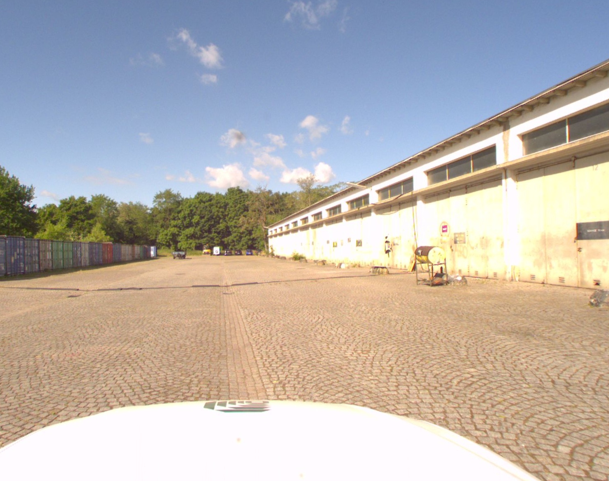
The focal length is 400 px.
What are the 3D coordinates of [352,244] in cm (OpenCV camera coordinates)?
(325, 30, 3141)

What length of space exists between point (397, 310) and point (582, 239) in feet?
21.2

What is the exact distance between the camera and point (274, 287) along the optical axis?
1567 cm

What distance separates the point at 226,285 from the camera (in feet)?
57.4

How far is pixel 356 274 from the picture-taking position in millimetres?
20161

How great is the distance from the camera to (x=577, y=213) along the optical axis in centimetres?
1274

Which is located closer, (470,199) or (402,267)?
(470,199)

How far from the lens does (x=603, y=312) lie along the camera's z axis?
8504mm

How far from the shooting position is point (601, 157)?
1205 centimetres

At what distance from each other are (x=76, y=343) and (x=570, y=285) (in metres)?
13.1

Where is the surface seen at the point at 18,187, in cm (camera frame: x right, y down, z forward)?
(-4572, -847, 5669)

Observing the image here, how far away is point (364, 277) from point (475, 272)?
4142 millimetres

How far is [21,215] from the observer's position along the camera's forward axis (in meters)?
58.8

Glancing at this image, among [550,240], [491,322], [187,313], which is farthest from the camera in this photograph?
[550,240]

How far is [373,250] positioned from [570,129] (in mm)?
14639

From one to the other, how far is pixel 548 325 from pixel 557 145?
783 cm

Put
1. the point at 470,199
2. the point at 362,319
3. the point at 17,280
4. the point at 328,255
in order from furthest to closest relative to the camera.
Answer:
1. the point at 328,255
2. the point at 17,280
3. the point at 470,199
4. the point at 362,319

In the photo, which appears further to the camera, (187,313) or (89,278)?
(89,278)

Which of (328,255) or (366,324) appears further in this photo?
(328,255)

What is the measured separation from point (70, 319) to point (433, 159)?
16.7 meters

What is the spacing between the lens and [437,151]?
19.4 m

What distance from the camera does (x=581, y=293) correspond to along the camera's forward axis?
11.4m

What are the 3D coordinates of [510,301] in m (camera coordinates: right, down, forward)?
(4.50, 1.39, 10.08)
